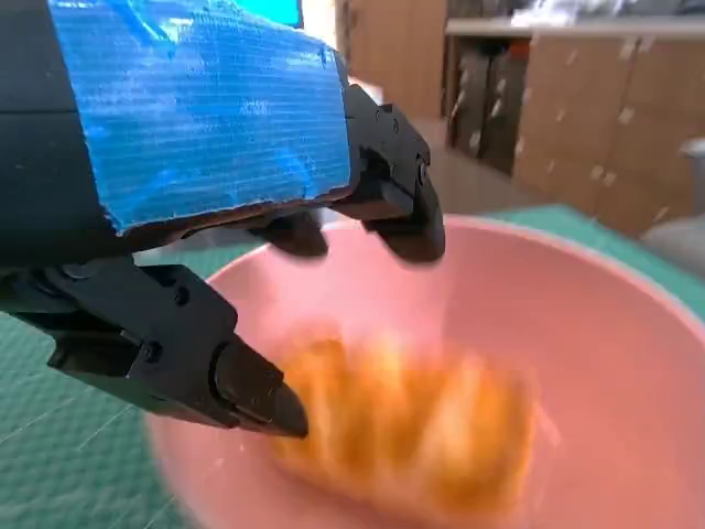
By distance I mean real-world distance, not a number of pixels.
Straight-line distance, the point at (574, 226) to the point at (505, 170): 2.1 m.
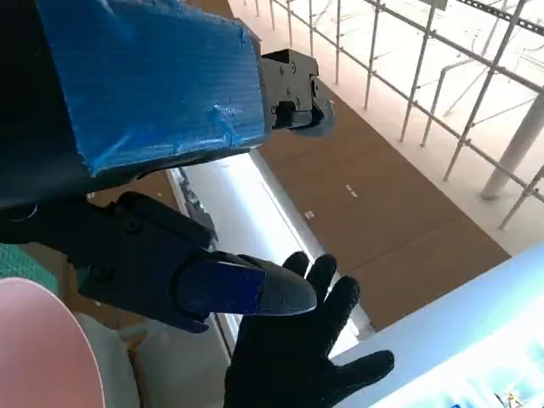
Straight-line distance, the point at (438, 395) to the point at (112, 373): 1.1 m.
